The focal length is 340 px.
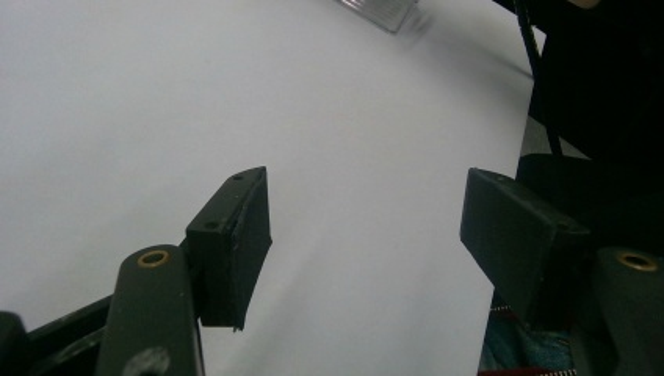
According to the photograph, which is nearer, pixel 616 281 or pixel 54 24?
pixel 616 281

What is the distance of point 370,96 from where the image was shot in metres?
0.282

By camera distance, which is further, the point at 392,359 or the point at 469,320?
the point at 469,320

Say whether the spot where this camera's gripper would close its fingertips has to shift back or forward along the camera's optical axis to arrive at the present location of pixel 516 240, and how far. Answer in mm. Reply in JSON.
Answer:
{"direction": "back", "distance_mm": 30}

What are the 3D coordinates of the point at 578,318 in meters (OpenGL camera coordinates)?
(0.051, -0.027, -0.070)

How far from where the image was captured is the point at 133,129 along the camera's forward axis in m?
0.197

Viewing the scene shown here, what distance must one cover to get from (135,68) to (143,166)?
79 millimetres

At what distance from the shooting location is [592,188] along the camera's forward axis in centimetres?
29.2

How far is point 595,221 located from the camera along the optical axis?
26.7 cm

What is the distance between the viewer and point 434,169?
259 mm

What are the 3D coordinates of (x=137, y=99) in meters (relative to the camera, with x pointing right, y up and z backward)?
(-0.121, 0.055, -0.209)

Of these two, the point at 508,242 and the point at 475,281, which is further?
the point at 475,281

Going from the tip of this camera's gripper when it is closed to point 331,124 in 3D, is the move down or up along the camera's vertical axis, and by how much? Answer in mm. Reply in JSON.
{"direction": "up", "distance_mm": 49}

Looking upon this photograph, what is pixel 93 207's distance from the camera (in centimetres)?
16.7

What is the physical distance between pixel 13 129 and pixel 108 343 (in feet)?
0.626

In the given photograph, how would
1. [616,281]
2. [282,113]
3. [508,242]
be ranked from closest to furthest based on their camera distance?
1. [616,281]
2. [508,242]
3. [282,113]

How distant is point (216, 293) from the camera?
0.072 m

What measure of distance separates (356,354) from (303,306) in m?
0.036

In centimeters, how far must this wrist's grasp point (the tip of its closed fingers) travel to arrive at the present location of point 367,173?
12.6

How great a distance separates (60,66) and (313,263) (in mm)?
193

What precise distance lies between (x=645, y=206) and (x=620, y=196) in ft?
0.056

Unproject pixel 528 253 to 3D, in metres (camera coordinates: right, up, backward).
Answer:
(0.045, -0.015, -0.077)

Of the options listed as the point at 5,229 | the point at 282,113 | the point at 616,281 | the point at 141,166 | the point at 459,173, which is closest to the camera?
the point at 616,281

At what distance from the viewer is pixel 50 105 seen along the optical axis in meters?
0.188

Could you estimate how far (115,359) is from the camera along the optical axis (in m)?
0.046

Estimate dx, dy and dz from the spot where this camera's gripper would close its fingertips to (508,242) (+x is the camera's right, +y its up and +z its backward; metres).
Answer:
(0.034, -0.011, 0.027)

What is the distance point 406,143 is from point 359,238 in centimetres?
9.8
